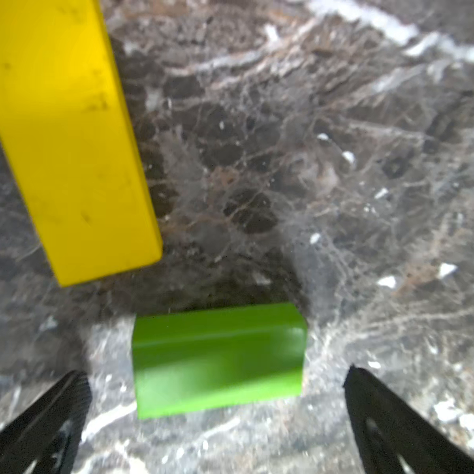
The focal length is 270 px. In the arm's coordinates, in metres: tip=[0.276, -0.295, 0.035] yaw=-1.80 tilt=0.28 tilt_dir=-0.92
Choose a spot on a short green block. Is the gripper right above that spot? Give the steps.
Short green block: at (218, 360)
Spot straight below the gripper: (213, 380)
Offset right in the image ≈ 0.001 m
Offset up in the image ≈ 0.015 m
Image right, in the arm's axes = (cos(yaw), sin(yaw)) = (cos(-1.80), sin(-1.80)) = (-0.227, -0.974)
Image up, in the arm's axes = (-sin(yaw), cos(yaw)) = (0.974, -0.227)
Move = offset right × image right + offset up × image up = 0.001 × (-0.227, -0.974) + 0.015 × (0.974, -0.227) = (0.014, -0.004) m
Target = tip + move = (0.276, -0.295) + (0.014, -0.004) = (0.290, -0.299) m
Length of the move = √(0.014² + (-0.004)²) = 0.015 m
Lined up (within 0.02 m)? 0.015 < 0.02, so yes
